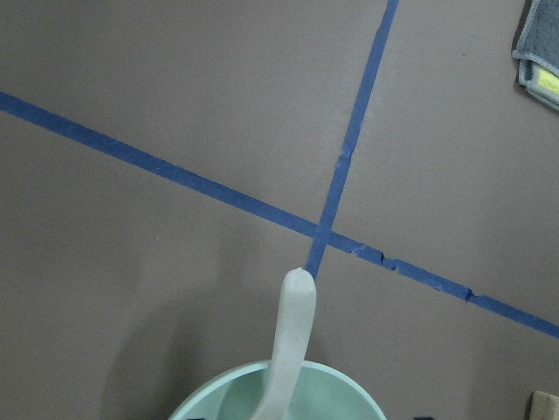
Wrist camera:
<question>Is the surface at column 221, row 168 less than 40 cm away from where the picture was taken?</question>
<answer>Yes.</answer>
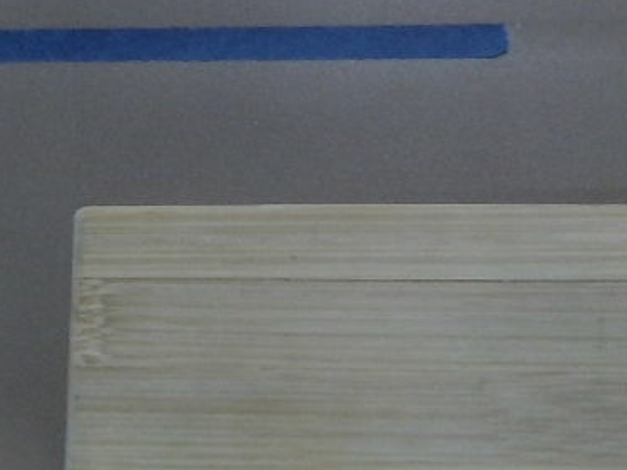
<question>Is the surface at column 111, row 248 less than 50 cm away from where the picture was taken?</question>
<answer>Yes.</answer>
